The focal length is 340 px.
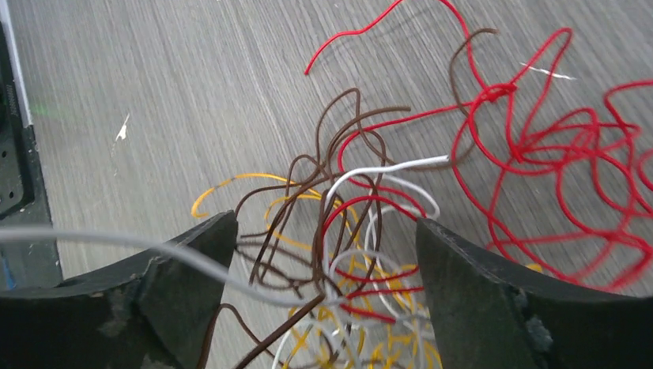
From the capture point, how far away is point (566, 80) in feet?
0.55

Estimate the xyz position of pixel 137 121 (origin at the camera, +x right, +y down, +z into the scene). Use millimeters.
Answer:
(-148, -50, 269)

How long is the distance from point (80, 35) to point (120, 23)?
0.05 meters

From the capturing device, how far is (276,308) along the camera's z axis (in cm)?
21.4

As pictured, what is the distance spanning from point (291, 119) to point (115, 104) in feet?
0.54

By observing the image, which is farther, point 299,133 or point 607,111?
point 299,133

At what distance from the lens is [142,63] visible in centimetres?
27.2

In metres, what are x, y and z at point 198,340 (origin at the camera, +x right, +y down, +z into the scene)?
(-0.042, 0.051, 0.113)

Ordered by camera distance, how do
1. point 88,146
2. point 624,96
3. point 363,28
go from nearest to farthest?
point 624,96
point 363,28
point 88,146

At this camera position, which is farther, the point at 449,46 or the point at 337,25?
the point at 337,25

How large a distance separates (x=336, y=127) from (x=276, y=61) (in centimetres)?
6.5

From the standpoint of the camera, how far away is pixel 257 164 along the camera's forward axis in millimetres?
227

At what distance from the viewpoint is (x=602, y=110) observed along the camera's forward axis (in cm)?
16.1

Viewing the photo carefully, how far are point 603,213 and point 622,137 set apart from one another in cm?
3.7

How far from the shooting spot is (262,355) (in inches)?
8.45

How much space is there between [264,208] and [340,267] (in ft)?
0.20

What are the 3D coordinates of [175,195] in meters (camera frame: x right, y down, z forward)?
(-0.109, 0.008, 0.249)

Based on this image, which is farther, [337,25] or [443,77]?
[337,25]

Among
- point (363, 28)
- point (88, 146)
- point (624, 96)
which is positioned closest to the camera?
point (624, 96)

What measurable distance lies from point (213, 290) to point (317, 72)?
0.484 feet

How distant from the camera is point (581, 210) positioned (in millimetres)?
161

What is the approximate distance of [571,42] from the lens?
168mm

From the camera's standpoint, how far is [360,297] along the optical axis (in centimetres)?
19.5
